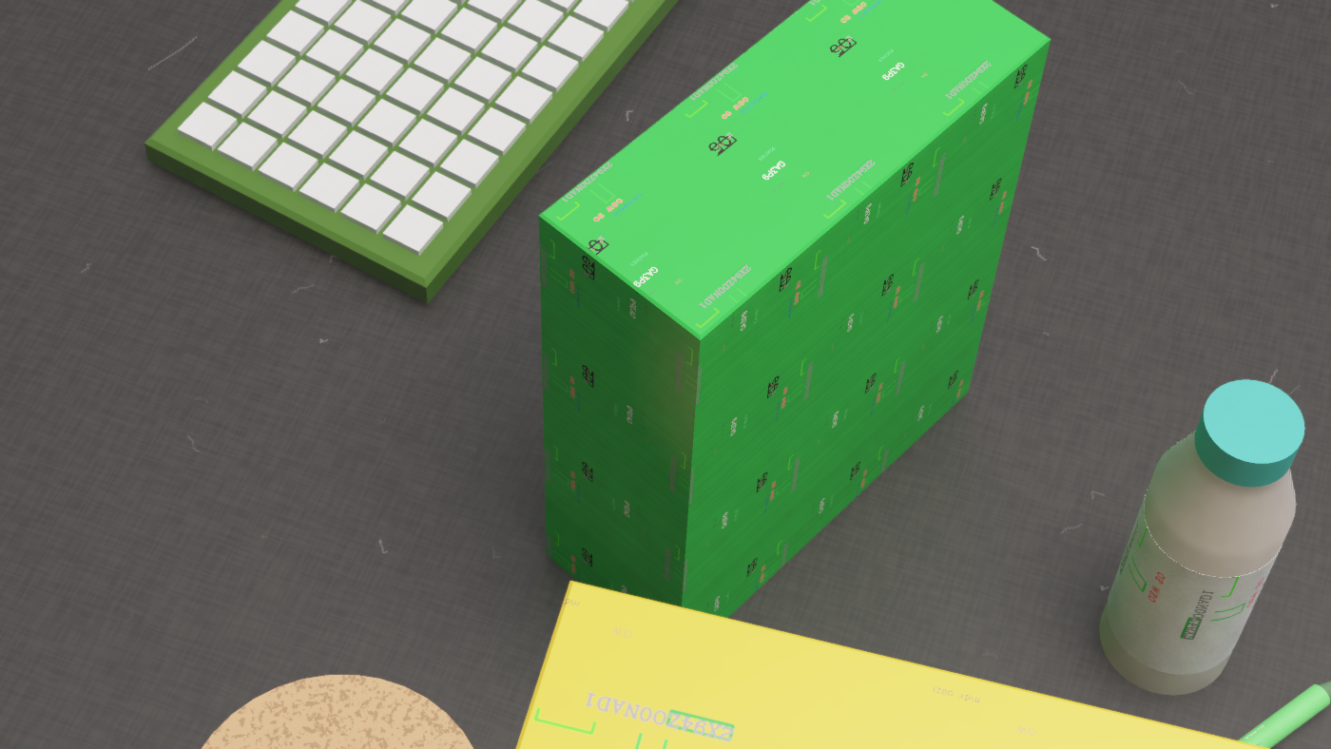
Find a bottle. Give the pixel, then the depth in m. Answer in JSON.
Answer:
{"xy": [1205, 541], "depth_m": 0.735}

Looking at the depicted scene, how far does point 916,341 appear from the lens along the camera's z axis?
80.0 cm

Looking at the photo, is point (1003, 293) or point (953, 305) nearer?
point (953, 305)

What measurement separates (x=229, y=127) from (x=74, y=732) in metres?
0.250

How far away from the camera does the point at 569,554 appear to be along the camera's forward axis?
2.690 ft

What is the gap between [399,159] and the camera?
2.997ft

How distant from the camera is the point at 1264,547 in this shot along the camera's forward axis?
29.00 inches

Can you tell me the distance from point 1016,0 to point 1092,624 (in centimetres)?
29.3

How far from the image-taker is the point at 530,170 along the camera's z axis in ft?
3.036

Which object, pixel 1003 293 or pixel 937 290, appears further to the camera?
pixel 1003 293

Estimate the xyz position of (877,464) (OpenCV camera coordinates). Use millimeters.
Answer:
(75, 32, 847)

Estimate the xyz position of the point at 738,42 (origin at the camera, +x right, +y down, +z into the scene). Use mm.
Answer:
(30, -135, 976)

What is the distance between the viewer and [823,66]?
0.715 metres

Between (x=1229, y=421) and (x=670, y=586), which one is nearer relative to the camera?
(x=1229, y=421)

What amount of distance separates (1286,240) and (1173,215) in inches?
1.73

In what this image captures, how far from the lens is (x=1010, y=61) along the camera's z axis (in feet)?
2.355

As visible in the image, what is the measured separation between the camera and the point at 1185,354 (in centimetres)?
89.3
